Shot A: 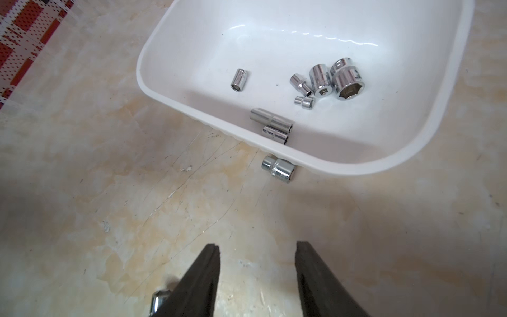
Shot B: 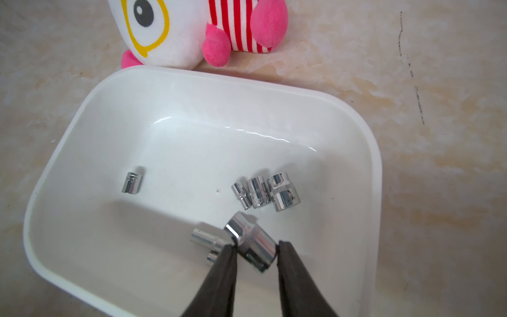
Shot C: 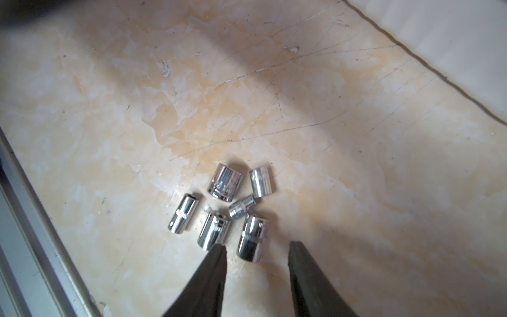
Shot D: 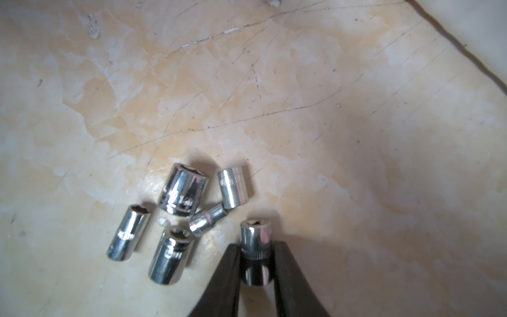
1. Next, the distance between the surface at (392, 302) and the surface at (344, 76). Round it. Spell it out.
twelve centimetres
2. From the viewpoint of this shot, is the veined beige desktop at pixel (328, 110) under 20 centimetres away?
yes
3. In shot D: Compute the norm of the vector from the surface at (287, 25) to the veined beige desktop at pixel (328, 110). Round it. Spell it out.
six centimetres
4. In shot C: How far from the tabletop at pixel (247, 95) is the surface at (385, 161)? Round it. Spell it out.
twelve centimetres
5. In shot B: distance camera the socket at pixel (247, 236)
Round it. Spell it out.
nine centimetres
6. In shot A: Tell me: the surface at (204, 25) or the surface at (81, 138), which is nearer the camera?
the surface at (204, 25)
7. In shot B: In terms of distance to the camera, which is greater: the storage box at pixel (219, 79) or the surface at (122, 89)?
the surface at (122, 89)
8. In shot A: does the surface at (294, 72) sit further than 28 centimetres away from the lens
no
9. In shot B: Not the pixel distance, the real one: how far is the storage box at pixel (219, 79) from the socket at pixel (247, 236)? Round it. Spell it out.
twelve centimetres
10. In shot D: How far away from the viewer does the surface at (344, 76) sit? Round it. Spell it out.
eleven centimetres
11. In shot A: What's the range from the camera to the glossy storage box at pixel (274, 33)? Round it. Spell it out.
twenty-two centimetres
